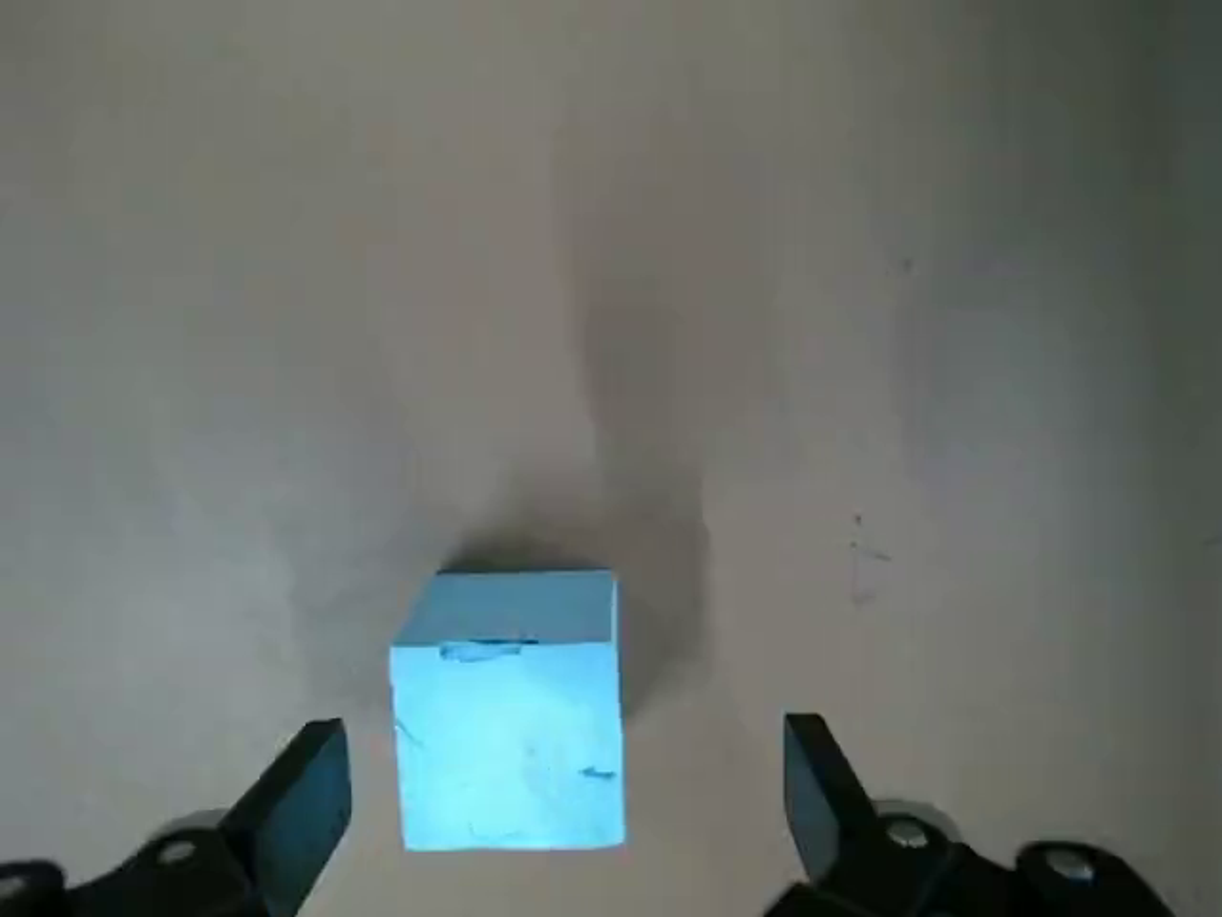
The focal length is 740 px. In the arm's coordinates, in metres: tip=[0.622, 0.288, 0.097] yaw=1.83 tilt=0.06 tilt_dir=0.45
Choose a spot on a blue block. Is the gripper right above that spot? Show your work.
Blue block: at (510, 707)
Where the gripper would land: (576, 681)
Offset right in the image ≈ -0.016 m
Offset up in the image ≈ -0.006 m
Image right, in the arm's axes = (cos(yaw), sin(yaw)) = (cos(1.83), sin(1.83)) = (-0.256, 0.967)
Image up, in the arm's axes = (-sin(yaw), cos(yaw)) = (-0.967, -0.256)
Move = offset right × image right + offset up × image up = -0.016 × (-0.256, 0.967) + (-0.006) × (-0.967, -0.256) = (0.010, -0.014) m
New position = tip + move = (0.622, 0.288) + (0.010, -0.014) = (0.632, 0.274) m
Distance to move = √(0.010² + (-0.014)²) = 0.017 m
Lined up (within 0.02 m)? 0.017 < 0.02, so yes
